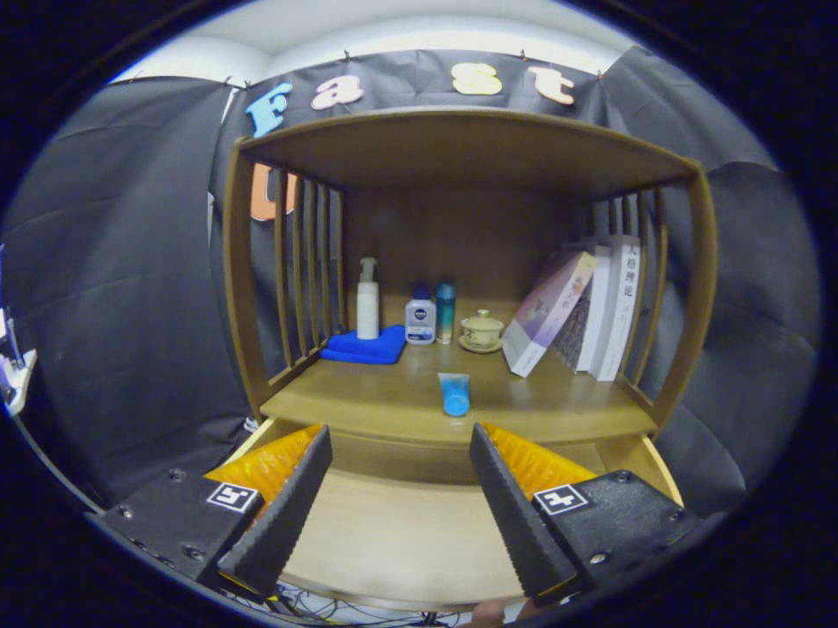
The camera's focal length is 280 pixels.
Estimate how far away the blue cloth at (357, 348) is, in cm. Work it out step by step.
Physical size ≈ 15.7 cm
Opposite edges: (322, 354), (404, 342)
Apparent size = sqrt((404 - 322)^2 + (354 - 342)^2) = 83 px
Distance = focal length * physical size / apparent size = 280 * 15.7 / 83 = 53.0 cm
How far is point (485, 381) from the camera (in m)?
0.41
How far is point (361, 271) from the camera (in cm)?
59.5
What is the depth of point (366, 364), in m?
0.47
